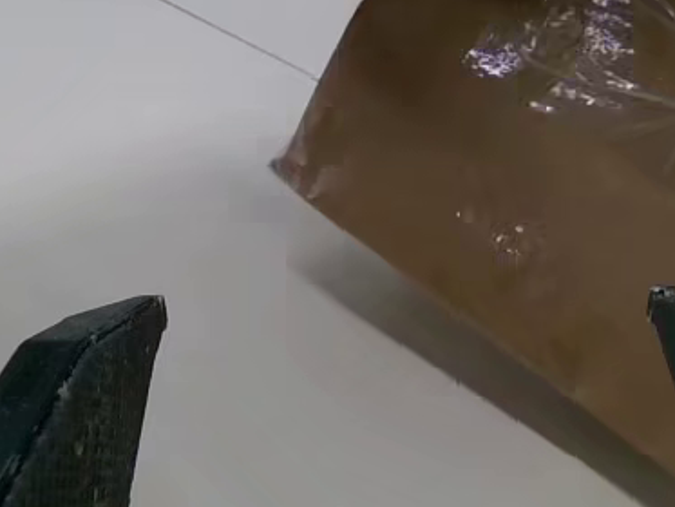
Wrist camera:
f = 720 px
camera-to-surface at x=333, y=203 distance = 267 millimetres.
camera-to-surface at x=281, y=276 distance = 302 millimetres.
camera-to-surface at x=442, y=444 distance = 238 millimetres.
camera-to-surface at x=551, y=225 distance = 236 millimetres.
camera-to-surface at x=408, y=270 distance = 256 millimetres.
